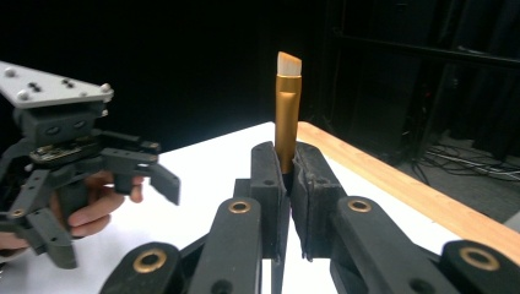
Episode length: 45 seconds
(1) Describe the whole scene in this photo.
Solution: A dark gripper in the foreground has its jaws closed on an upright brush with a gold ferrule and pale, angled bristles. Behind it is a white surface with a wooden edge, and on the left a hand is by another similar gripper. The background is mostly dark, with some cables on the floor at the right.
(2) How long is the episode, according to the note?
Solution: 45 seconds
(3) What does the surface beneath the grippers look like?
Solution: It is a plain white tabletop with a light wooden edge.
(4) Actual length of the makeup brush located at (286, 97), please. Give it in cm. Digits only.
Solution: 4.5
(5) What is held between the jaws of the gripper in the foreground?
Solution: A brush with an angled tip
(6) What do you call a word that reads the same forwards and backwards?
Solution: A word that reads the same in both directions is called a palindrome.
